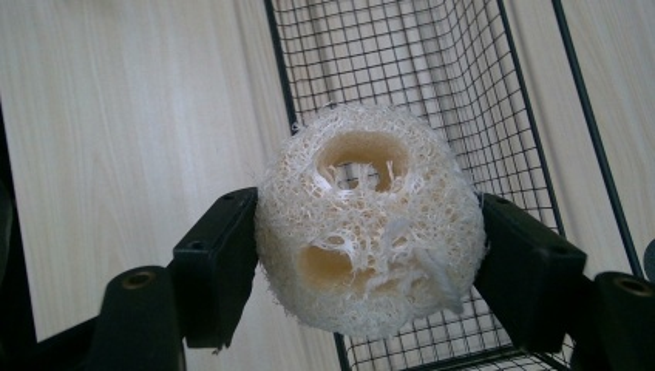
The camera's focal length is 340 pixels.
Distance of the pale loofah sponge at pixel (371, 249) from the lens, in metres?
0.08 metres.
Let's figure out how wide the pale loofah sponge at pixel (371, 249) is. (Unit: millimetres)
56 millimetres.
